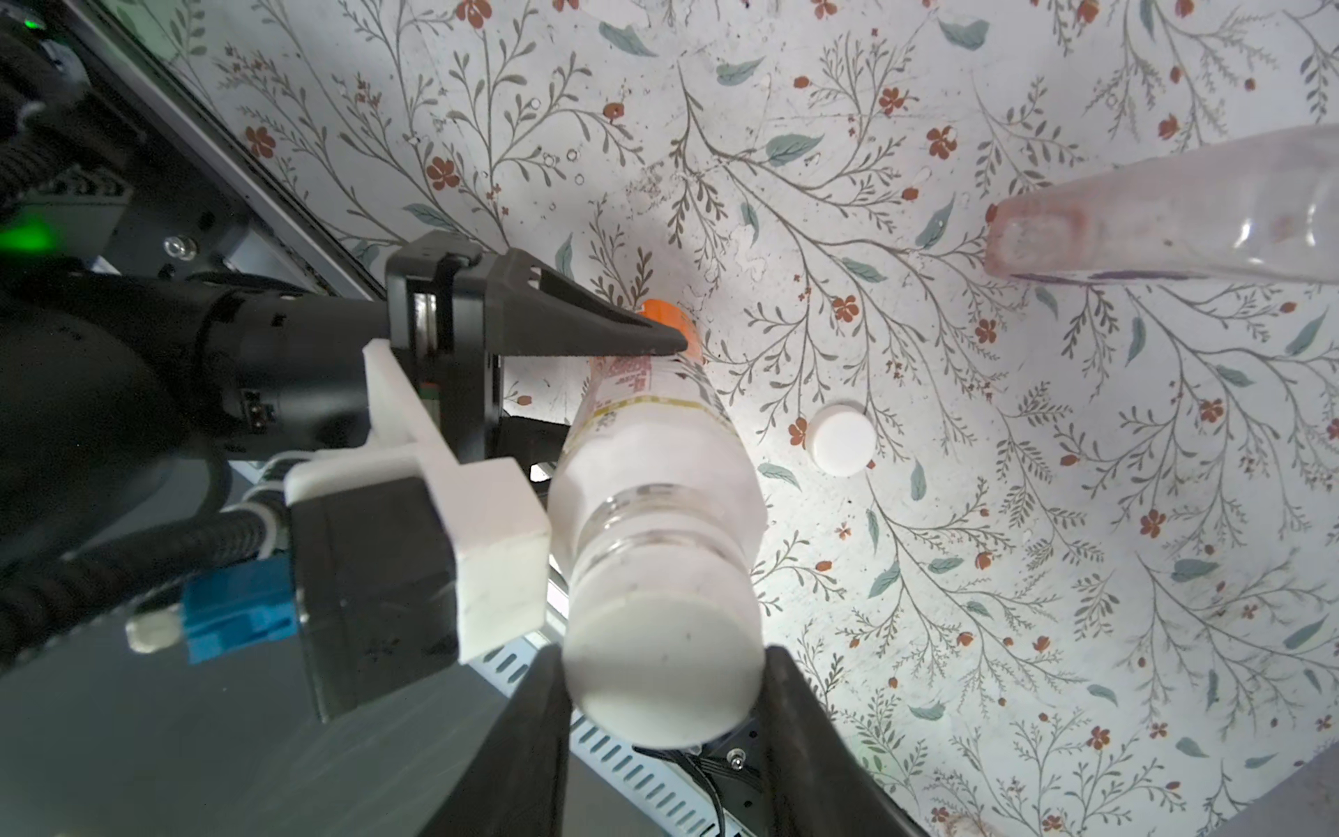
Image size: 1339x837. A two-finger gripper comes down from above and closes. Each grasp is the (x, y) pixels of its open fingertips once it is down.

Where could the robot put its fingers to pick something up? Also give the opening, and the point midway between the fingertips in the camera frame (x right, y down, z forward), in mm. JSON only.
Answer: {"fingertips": [[808, 482], [869, 398]], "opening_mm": 61, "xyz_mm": [108, 18, 289]}

